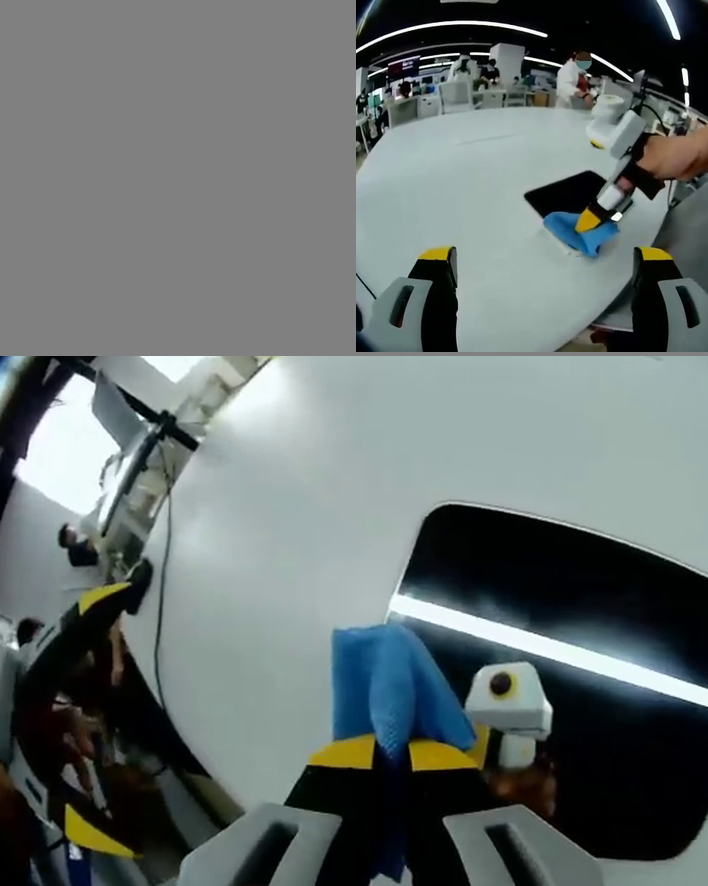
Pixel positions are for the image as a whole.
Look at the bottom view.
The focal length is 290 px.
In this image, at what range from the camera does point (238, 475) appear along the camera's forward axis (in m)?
0.29

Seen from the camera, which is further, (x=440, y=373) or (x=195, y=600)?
(x=195, y=600)

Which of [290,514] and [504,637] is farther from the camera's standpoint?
[290,514]

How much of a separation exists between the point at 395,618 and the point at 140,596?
0.42 meters

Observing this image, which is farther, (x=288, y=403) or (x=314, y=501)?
(x=288, y=403)

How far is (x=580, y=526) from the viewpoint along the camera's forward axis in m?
0.11

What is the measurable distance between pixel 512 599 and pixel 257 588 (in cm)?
18.0

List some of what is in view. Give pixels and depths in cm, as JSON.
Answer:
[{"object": "white table", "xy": [338, 455], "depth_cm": 21.1}]

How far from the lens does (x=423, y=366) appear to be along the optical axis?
0.20 m

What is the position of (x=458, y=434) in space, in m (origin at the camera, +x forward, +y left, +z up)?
(0.161, -0.072, 0.134)

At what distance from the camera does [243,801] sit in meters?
0.18

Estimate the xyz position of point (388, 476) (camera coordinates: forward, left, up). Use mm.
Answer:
(180, -23, 101)

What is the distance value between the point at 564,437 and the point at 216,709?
0.34 m

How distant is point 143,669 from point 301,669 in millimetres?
294

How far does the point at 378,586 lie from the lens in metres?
0.16

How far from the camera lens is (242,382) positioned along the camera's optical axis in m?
2.94

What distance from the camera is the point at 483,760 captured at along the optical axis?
0.354 ft

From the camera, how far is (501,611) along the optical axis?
12.3cm
